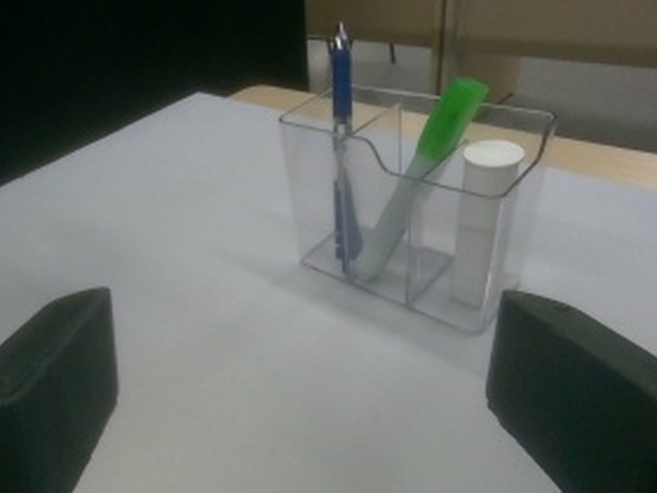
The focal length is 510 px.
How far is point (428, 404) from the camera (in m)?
0.245
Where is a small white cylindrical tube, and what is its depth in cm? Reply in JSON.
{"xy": [491, 158], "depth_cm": 23.7}
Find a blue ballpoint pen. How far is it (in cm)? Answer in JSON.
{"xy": [341, 45], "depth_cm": 29.8}
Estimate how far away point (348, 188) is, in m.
0.274
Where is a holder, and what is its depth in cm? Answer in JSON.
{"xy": [411, 228], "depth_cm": 25.9}
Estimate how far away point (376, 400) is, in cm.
25.2
